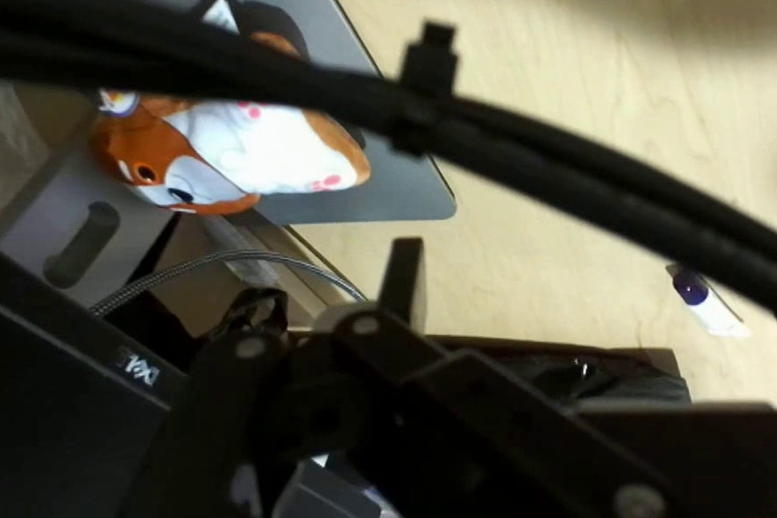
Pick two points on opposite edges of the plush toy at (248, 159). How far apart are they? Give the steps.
Real span ≈ 13.6 cm
Opposite edges: (92, 145), (369, 171)
Apparent span = √((369 − 92)² + (171 − 145)²) = 278 px
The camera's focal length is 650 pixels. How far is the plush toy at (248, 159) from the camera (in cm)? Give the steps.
Depth = focal length × real span ÷ apparent span = 650 × 13.6 ÷ 278 = 31.8 cm
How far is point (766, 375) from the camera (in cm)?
52.3
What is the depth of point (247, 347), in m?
0.106
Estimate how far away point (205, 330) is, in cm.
41.3
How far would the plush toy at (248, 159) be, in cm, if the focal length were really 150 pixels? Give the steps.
Depth = focal length × real span ÷ apparent span = 150 × 13.6 ÷ 278 = 7.3 cm
